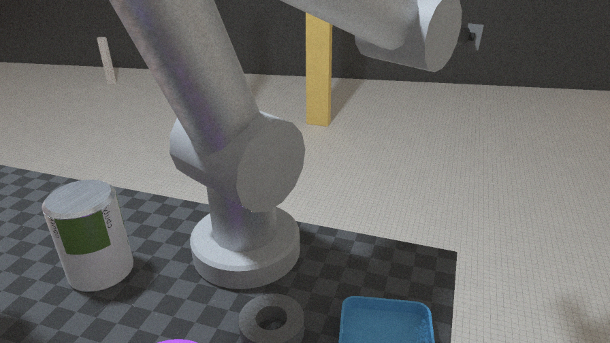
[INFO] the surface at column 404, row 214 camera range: 189.5 cm
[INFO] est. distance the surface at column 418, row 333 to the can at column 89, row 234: 35.6 cm
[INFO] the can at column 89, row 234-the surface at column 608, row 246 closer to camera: The can at column 89, row 234
